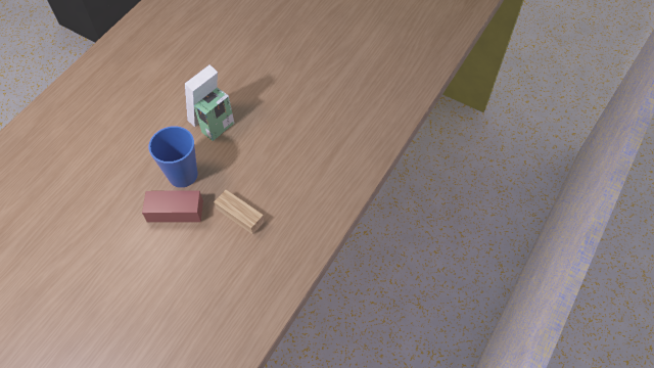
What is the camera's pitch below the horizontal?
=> 59°
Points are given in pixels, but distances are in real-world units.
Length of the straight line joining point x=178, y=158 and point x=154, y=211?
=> 0.123 m
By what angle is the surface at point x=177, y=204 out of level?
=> 0°
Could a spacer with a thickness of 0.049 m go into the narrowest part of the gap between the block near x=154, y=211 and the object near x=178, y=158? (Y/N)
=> N
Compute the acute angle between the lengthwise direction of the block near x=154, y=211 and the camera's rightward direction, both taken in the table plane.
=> 0°
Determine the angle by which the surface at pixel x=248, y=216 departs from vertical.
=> 90°
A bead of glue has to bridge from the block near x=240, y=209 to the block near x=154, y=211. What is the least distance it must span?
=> 0.024 m
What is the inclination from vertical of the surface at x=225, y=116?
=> 0°
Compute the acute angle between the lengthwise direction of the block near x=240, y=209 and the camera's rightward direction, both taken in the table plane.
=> 37°
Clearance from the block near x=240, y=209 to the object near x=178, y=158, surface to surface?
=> 0.066 m
